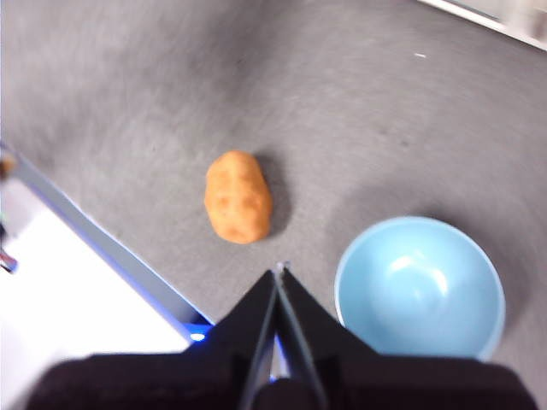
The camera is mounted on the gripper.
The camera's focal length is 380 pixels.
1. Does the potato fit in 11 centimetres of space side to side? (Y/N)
Y.
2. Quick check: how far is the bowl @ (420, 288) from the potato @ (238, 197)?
Close to 18.3 centimetres.
